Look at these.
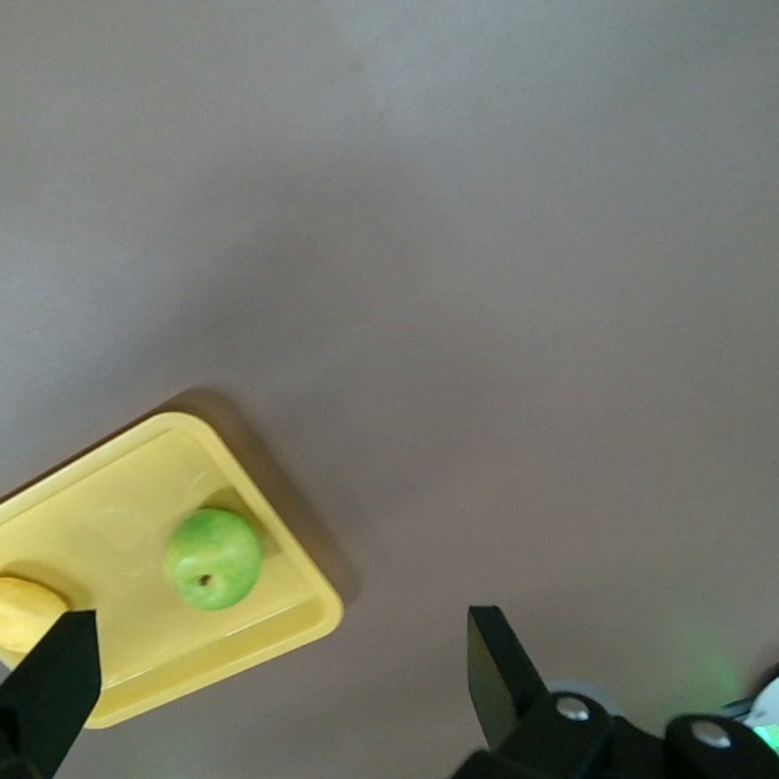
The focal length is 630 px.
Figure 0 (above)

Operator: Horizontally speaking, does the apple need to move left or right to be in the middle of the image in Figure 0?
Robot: right
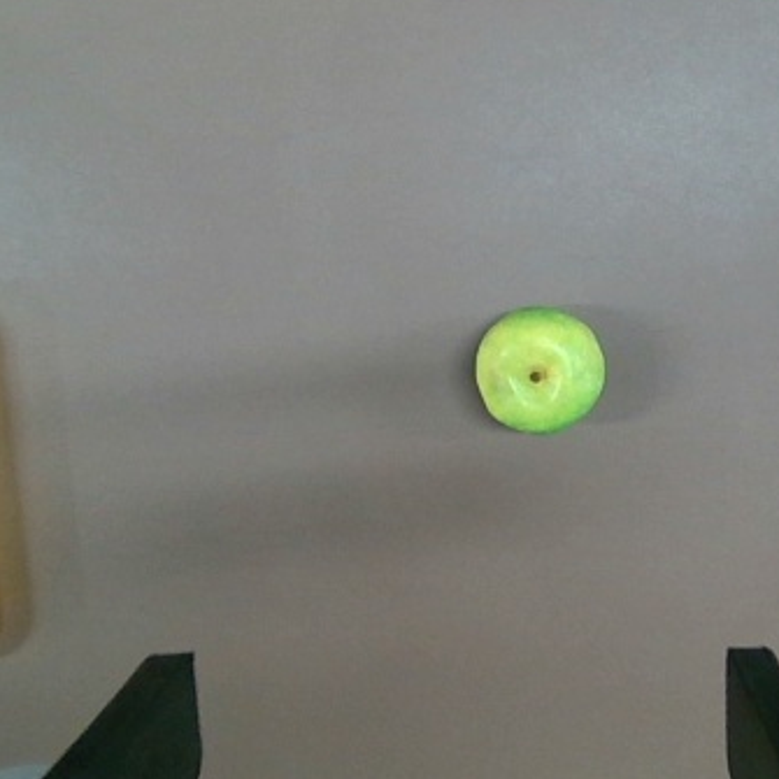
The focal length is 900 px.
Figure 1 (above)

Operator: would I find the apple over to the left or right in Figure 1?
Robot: right
